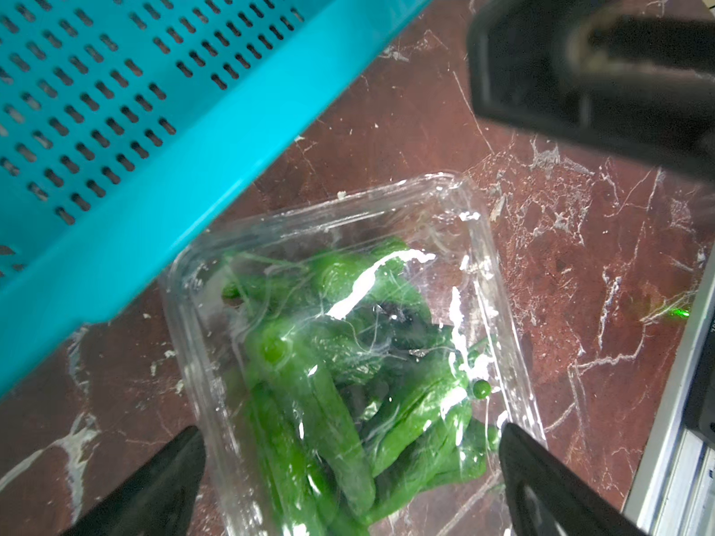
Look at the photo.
- What depth does the camera see the point at (x=544, y=298) at in m?
- ~0.222 metres.
- Measured from the camera, is the point at (x=288, y=175) farther than the point at (x=227, y=137)?
- Yes.
- Depth estimate for the point at (x=209, y=449), please. Measure in m.
- ~0.154 metres.
- When you look at this photo, can you tell me which of the two, the point at (x=687, y=291) or the point at (x=15, y=53), is positioned farther away from the camera that took it?
- The point at (x=687, y=291).
- the depth at the point at (x=217, y=391) in m?
- ~0.157 metres.
